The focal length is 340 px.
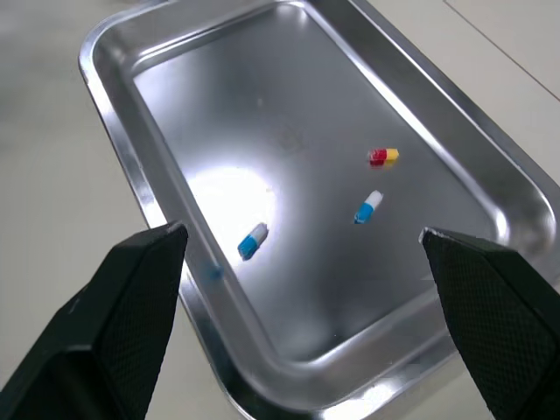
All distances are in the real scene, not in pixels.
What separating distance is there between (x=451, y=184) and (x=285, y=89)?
137 millimetres

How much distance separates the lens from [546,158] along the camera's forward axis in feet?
0.755

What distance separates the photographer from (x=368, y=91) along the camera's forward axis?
25.8cm

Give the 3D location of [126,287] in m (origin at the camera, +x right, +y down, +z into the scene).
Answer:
(-0.029, 0.014, 0.063)

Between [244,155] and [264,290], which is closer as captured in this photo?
[264,290]

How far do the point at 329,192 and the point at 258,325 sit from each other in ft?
0.308

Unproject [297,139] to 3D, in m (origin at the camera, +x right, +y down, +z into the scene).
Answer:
(0.012, -0.052, 0.240)

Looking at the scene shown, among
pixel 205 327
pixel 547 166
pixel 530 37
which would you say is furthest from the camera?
pixel 530 37

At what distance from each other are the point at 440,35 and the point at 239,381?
0.303m

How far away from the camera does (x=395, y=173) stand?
22.8cm

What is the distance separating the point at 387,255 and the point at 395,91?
0.126 m

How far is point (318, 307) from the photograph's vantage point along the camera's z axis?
193mm

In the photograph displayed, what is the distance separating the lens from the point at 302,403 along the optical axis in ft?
0.512

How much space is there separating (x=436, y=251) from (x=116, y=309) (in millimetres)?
83

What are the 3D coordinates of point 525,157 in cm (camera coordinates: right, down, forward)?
(15.0, -3.5, 20.6)

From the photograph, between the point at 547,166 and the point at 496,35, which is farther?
the point at 496,35

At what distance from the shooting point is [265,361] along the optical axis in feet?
0.579

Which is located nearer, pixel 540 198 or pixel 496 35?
pixel 540 198

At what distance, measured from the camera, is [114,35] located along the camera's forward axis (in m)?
0.254

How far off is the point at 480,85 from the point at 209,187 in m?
0.221

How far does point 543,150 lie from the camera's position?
0.764ft

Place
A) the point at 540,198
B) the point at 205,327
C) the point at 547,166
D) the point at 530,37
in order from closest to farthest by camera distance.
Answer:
the point at 205,327
the point at 540,198
the point at 547,166
the point at 530,37

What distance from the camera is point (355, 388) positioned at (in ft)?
0.514
